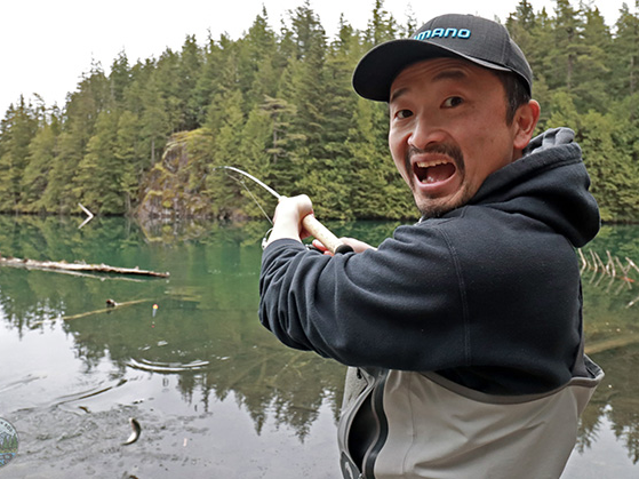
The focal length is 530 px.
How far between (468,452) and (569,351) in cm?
30

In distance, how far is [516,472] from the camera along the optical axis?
110 centimetres

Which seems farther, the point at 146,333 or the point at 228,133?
the point at 228,133

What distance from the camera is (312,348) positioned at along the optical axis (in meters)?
1.20

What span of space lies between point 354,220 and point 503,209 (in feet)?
127

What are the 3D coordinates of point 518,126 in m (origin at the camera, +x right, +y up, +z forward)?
(0.47, 0.27, 1.26)

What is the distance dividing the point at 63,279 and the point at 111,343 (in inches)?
246

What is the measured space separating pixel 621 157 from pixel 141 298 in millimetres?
32848

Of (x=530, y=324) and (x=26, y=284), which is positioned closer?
(x=530, y=324)

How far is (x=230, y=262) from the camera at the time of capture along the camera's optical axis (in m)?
16.7

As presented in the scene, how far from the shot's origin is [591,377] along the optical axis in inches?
47.9

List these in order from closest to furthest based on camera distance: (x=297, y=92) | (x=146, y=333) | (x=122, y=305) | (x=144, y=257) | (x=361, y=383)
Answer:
(x=361, y=383), (x=146, y=333), (x=122, y=305), (x=144, y=257), (x=297, y=92)

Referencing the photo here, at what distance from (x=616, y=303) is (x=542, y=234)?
1062cm

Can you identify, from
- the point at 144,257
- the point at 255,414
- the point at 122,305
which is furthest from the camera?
the point at 144,257

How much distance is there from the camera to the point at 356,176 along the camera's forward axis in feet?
126

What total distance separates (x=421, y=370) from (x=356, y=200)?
125 feet

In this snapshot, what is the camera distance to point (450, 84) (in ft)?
3.86

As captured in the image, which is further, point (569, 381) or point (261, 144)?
point (261, 144)

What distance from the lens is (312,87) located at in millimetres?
37372

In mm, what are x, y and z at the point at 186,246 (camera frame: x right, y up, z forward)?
(-5434, -281, 21855)

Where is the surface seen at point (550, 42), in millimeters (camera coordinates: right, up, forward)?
(15287, 13020, 35556)

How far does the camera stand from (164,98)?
5086 cm

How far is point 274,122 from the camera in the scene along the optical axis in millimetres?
39688
